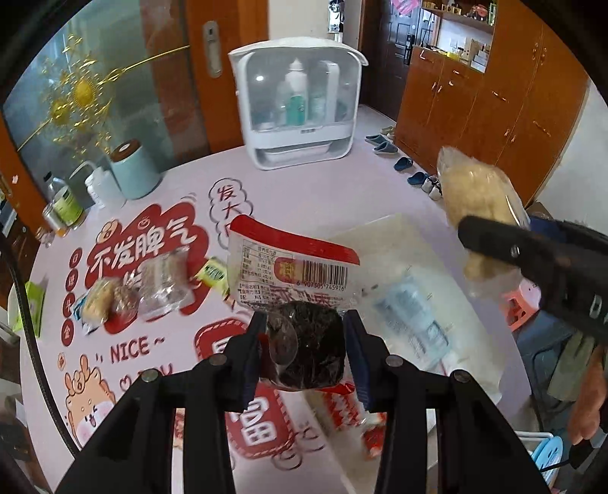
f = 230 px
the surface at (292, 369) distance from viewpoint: 3in
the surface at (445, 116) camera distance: 50in
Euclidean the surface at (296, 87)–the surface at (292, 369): 19in
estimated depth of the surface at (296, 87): 15in
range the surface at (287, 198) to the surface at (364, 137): 77in
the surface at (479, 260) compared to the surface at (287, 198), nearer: the surface at (479, 260)
